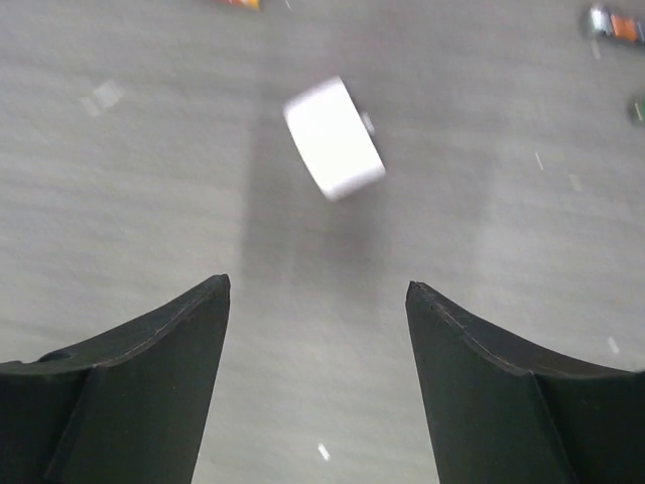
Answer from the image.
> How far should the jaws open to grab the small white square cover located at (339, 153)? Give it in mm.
36
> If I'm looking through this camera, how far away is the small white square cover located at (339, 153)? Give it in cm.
20.5
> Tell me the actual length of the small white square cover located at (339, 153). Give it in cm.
5.6
